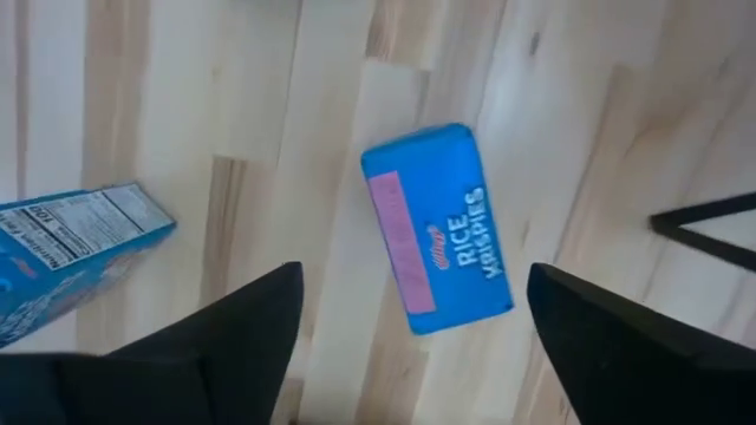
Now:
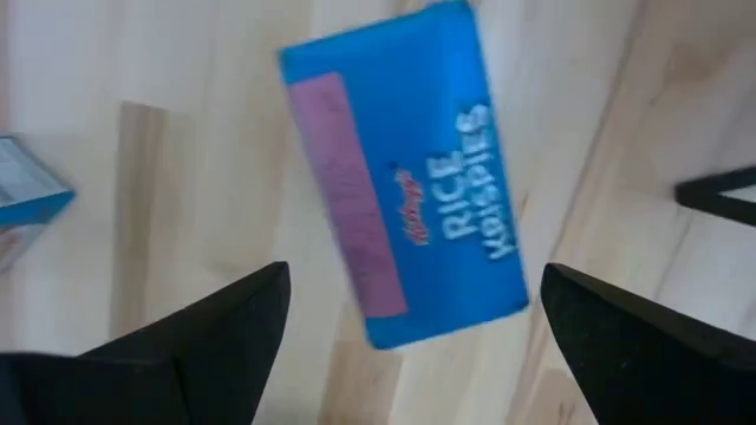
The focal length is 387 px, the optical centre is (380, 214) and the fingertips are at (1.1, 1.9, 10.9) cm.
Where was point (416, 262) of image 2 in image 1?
[441, 279]
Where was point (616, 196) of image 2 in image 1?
[601, 226]
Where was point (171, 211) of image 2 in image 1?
[248, 236]
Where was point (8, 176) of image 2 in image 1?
[139, 211]
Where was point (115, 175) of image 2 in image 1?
[207, 209]
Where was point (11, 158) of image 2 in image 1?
[138, 198]
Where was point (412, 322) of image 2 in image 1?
[439, 317]
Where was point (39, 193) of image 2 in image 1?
[157, 224]
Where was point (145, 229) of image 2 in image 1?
[228, 250]
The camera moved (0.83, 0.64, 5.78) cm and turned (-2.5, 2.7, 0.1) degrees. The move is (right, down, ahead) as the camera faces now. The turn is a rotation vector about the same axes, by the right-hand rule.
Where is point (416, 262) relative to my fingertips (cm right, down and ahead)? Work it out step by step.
Same point in image 1: (441, 279)
Lens distortion: small
With the camera's turn undone = (441, 279) rotated by (2.5, -2.7, -0.1) degrees = (422, 261)
Disparity in x = 422 - 416 = 6 px, too small to triangulate
Estimated depth ≈ 8.6 cm
Right of the camera = (x - centre x) × depth / focal length = (416 - 380) × 8.6 / 387 = 0.8 cm
Down from the camera = (y - centre y) × depth / focal length = (262 - 214) × 8.6 / 387 = 1.1 cm
From the fingertips = (right, down, depth) - fingertips = (0.8, 1.1, 8.6) - (1.1, 1.9, 10.9) = (-0.3, -0.8, -2.3) cm
Between the fingers? maybe
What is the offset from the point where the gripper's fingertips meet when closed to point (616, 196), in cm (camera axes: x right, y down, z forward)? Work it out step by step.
Same point in image 1: (601, 226)
Lens distortion: small
With the camera's turn undone = (601, 226) rotated by (2.5, -2.7, -0.1) degrees = (577, 209)
Disparity in x = 577 - 616 = -39 px
Pixels from centre = 577 - 380 = 197 px
Depth = (focal length × move right - pixels from centre × move ahead) / disparity = (387 × 0.83 - 197 × 5.78) / (-39) = (321.21 - 1138.66) / (-39) = -817.45 / (-39) = 21.0 cm
Right of the camera = (x - centre x) × depth / focal length = (616 - 380) × 21.0 / 387 = 12.8 cm
Down from the camera = (y - centre y) × depth / focal length = (196 - 214) × 21.0 / 387 = -1.0 cm
From the fingertips = (right, down, depth) - fingertips = (12.8, -1.0, 21.0) - (1.1, 1.9, 10.9) = (11.7, -2.9, 10.1) cm
Between the fingers? no
